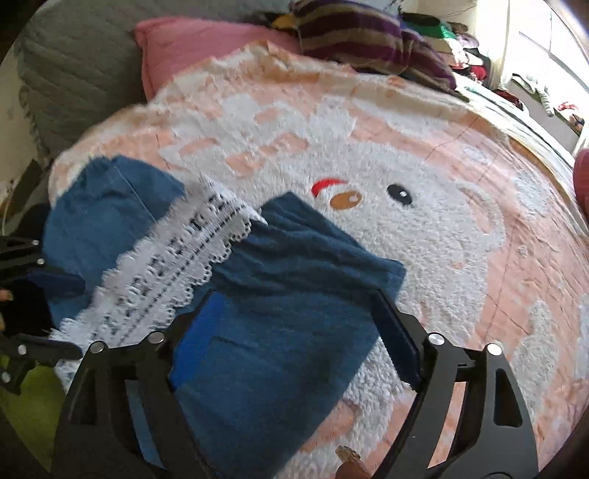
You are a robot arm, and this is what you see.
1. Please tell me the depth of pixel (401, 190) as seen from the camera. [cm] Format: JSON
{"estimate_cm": 21.6}
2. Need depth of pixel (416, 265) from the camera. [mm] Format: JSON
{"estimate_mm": 162}
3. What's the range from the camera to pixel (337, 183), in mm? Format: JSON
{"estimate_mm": 223}
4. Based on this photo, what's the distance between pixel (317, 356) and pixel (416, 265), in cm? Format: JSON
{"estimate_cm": 10.8}
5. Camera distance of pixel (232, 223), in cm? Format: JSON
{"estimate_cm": 14.7}
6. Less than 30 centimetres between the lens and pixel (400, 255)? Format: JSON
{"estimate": true}
